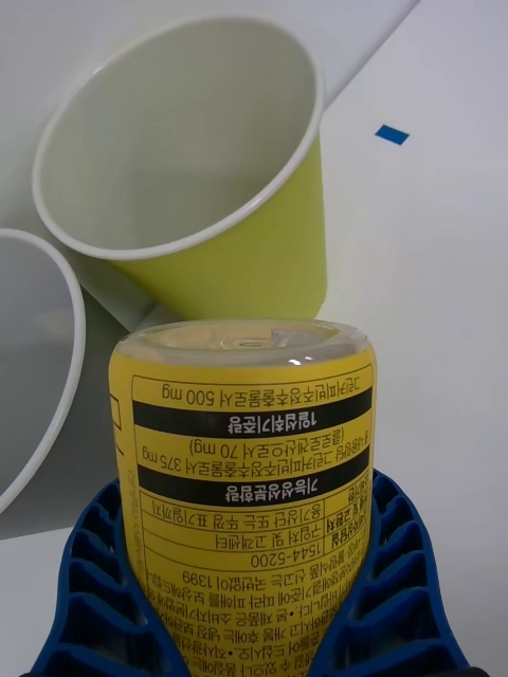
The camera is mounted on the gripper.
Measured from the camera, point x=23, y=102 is 292 mm away.
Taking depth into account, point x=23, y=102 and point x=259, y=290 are 214 mm apart.
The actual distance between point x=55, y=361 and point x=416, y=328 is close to 357 mm.
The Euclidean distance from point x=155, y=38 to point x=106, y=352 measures 245 mm.
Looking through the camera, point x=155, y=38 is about 312 mm away.
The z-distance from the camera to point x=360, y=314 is 424 mm.
